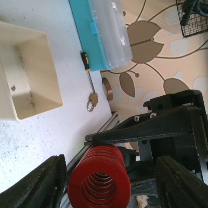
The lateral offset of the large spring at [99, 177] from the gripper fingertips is 8 millimetres to the left.
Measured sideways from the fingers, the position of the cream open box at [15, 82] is 187 millimetres to the left.
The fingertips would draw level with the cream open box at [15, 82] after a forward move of 236 millimetres.
